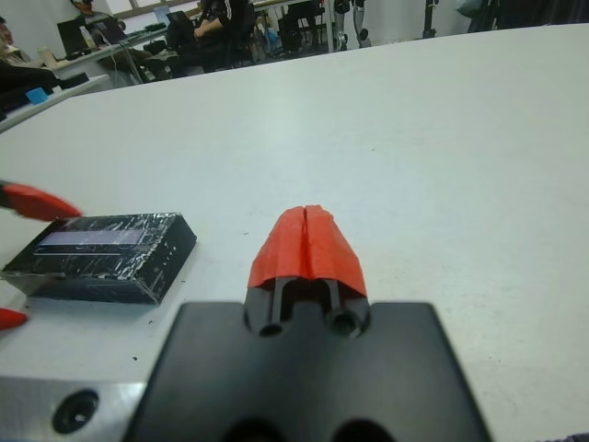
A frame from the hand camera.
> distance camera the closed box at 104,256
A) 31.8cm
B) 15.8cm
B
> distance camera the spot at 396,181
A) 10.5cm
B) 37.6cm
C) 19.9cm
C
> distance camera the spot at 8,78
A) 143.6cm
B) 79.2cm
B
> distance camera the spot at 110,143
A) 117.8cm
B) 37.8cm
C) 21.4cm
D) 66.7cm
B
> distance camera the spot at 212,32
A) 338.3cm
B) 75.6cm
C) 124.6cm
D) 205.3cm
D
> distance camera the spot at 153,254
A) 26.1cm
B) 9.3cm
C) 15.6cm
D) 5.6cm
C
